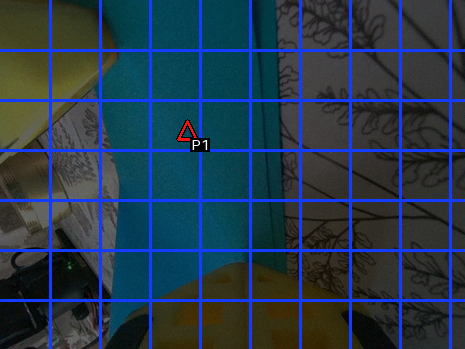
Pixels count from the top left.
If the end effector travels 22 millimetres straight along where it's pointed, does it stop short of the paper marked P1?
no

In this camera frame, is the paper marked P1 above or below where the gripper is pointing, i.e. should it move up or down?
up

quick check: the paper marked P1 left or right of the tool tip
left

